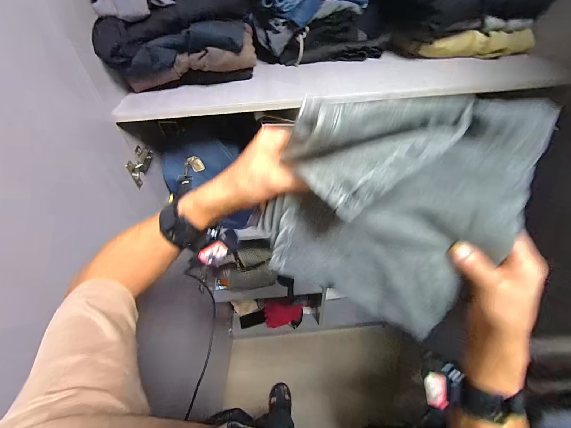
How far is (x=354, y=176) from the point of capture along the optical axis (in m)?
0.24

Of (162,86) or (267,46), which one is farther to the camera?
(267,46)

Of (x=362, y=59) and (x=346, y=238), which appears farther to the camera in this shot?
(x=362, y=59)

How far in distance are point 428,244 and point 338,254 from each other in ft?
0.35

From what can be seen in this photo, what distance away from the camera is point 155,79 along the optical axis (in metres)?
0.53

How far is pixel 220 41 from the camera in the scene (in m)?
0.50

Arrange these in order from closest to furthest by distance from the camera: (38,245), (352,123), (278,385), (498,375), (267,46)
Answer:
(352,123) < (498,375) < (38,245) < (267,46) < (278,385)

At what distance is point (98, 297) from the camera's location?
0.888ft

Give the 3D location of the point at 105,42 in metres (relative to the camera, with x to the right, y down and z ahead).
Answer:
(-0.323, -0.306, 0.457)

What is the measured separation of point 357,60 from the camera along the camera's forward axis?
2.185 ft

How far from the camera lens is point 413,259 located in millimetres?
318

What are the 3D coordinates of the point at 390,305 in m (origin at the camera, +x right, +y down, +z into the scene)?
(0.138, 0.120, 0.333)

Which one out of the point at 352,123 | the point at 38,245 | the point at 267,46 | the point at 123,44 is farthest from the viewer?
the point at 267,46

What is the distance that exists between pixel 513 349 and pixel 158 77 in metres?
0.71

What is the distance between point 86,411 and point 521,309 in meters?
0.41

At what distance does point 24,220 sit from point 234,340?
107.6 cm

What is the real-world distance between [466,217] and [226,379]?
1334mm

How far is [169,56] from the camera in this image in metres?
0.51

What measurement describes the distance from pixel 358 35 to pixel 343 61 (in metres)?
0.09

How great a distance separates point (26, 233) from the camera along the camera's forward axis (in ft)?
1.61

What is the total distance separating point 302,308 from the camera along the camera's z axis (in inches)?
55.32

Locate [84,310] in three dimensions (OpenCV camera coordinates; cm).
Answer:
(-20.4, 9.9, 26.0)

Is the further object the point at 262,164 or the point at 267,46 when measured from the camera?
the point at 267,46
